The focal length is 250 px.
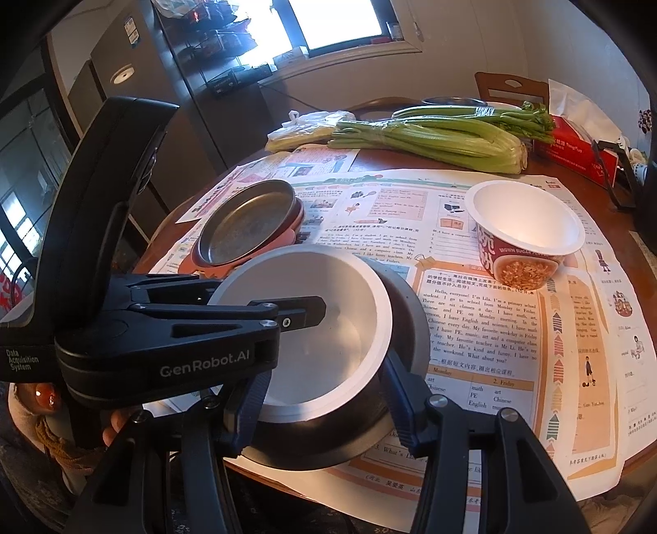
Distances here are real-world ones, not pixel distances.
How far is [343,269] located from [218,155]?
40.97 inches

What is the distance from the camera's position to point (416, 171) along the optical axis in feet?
1.06

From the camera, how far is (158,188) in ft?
3.36

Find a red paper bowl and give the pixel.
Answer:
[525, 238]

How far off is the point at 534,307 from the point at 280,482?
0.712ft

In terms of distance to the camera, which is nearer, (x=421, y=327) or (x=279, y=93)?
(x=421, y=327)

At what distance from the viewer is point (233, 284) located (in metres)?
0.15

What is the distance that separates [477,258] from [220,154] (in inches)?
42.26

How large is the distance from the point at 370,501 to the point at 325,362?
0.307 feet

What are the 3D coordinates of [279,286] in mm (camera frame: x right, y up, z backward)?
(-31, 0, -164)

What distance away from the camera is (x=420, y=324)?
0.420 feet

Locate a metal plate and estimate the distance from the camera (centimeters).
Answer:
(246, 222), 30.8 centimeters

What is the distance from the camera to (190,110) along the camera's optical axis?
2.307 feet

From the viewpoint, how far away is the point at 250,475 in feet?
0.43

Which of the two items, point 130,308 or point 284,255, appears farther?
point 284,255

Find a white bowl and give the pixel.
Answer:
(311, 332)

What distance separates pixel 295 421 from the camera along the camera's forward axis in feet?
0.30

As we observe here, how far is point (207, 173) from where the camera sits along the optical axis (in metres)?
0.91

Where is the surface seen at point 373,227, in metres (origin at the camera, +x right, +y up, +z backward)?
(0.050, 0.063, -0.256)

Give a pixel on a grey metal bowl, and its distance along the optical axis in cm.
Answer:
(406, 324), 13.0 cm

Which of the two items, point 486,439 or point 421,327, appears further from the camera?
point 421,327
